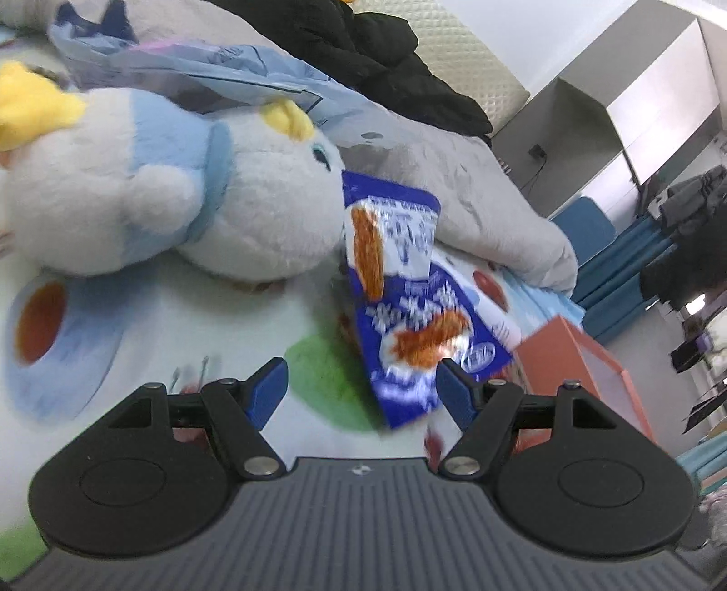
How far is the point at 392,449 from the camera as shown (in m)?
0.217

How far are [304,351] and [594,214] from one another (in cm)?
196.1

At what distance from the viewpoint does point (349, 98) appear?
209mm

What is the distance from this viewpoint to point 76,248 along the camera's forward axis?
0.106 m

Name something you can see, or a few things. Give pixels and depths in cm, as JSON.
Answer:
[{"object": "fruit-print bed sheet", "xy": [136, 337], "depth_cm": 15.2}, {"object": "pink box", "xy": [559, 359], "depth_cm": 26.9}, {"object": "blue snack bag", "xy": [405, 314], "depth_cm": 23.7}, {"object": "white-and-blue plush toy", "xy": [182, 200], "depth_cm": 12.4}]

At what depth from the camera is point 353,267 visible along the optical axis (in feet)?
0.753

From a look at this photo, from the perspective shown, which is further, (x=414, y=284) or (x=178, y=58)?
(x=414, y=284)

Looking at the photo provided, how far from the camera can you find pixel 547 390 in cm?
26.7

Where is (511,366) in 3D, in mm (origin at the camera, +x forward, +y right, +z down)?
(309, 146, 80)

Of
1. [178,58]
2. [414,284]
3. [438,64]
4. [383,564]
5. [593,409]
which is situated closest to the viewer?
[383,564]

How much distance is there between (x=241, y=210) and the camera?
0.529 feet

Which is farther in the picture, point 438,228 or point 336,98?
point 438,228

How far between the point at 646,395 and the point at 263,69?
260.9cm

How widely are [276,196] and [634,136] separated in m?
2.150

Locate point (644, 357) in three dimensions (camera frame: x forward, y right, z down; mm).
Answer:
(1724, 1941, 492)

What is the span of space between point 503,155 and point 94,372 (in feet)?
7.374

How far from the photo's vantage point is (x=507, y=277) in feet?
2.040

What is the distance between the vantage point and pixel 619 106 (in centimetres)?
121.6
